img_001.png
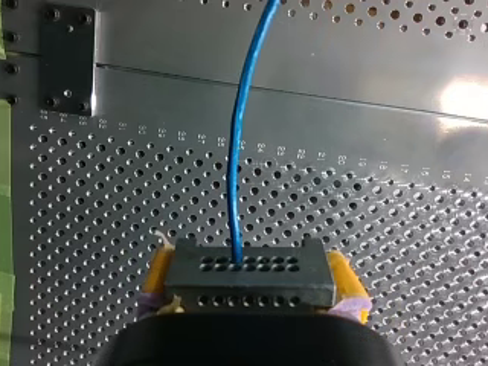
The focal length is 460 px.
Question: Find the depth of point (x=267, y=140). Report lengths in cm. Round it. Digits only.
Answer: 45

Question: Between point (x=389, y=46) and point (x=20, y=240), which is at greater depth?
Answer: point (x=20, y=240)

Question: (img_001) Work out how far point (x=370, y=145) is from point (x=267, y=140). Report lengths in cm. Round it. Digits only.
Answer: 10

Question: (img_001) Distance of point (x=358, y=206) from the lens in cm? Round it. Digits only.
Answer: 46

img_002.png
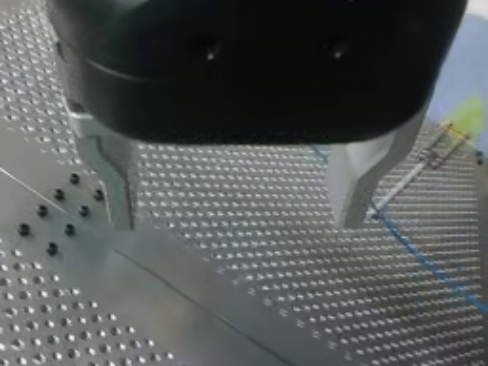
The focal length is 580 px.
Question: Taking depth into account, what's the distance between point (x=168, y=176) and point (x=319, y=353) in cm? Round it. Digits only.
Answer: 25

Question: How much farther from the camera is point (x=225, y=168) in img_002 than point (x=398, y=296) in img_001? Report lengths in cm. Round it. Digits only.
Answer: 25

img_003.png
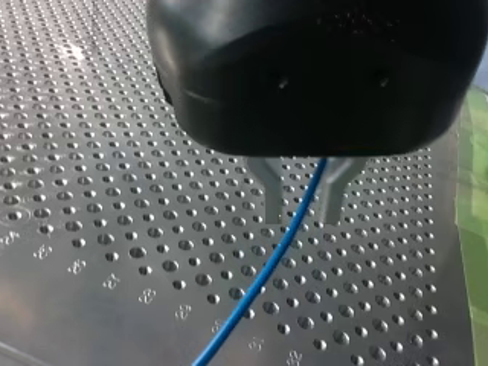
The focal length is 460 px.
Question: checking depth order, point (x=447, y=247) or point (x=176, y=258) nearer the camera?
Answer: point (x=176, y=258)

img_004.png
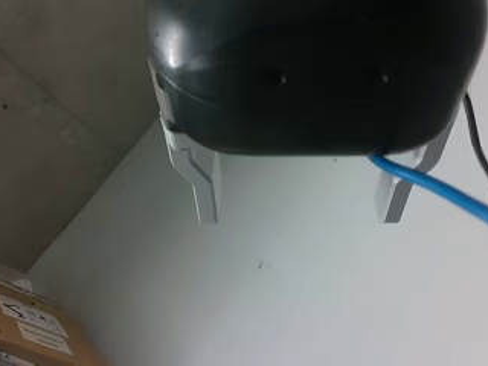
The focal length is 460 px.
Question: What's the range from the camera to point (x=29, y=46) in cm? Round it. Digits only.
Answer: 190

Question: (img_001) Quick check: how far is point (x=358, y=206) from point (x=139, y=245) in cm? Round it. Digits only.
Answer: 24

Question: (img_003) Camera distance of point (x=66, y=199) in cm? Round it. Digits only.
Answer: 29

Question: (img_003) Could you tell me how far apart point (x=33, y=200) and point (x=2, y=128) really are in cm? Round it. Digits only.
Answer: 9

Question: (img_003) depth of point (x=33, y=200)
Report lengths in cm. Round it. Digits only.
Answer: 28

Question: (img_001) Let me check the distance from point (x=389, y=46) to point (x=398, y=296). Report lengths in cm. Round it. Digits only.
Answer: 25

